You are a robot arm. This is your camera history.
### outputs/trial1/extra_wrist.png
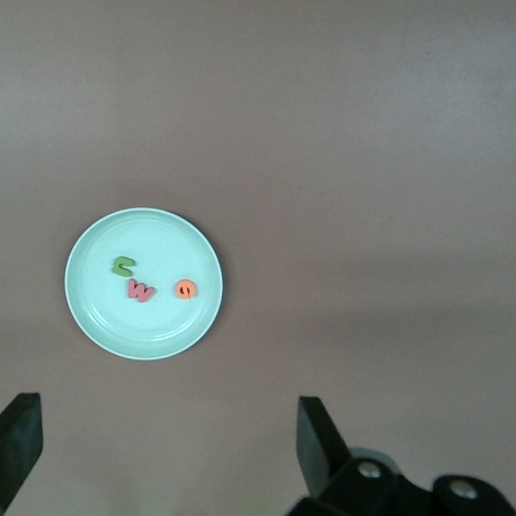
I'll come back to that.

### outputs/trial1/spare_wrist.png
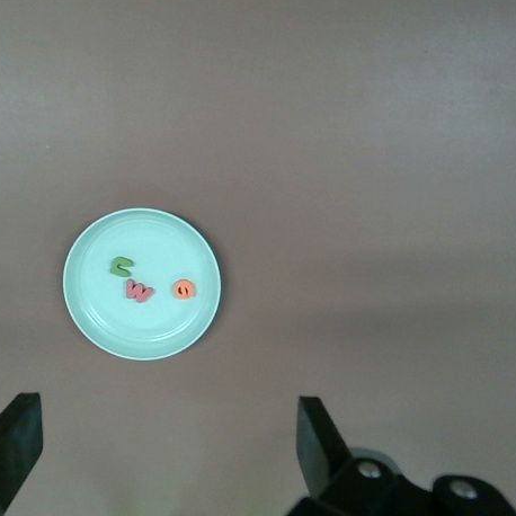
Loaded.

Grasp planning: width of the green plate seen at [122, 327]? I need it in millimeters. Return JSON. {"result_mm": 199}
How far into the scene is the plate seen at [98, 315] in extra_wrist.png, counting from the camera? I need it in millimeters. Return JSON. {"result_mm": 572}
